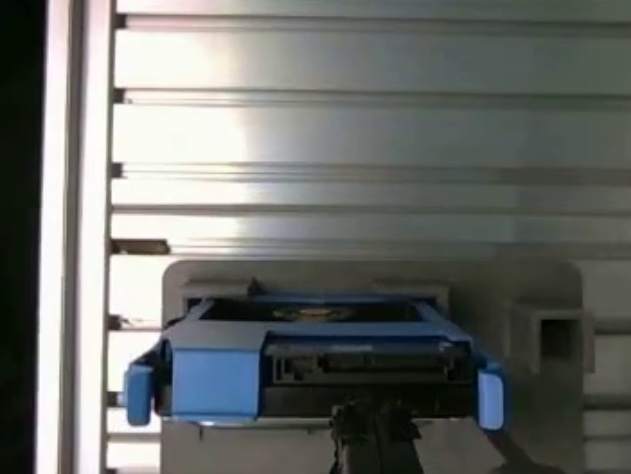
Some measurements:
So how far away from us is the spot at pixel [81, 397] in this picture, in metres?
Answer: 0.385 metres from the camera.
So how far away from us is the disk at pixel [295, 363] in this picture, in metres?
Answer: 0.224 metres from the camera.
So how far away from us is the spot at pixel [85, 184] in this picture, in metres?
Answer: 0.377 metres from the camera.
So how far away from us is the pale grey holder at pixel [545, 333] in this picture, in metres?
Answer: 0.353 metres from the camera.
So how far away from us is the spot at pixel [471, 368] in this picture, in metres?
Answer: 0.224 metres from the camera.
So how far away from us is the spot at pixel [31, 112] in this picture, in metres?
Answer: 1.195 metres from the camera.
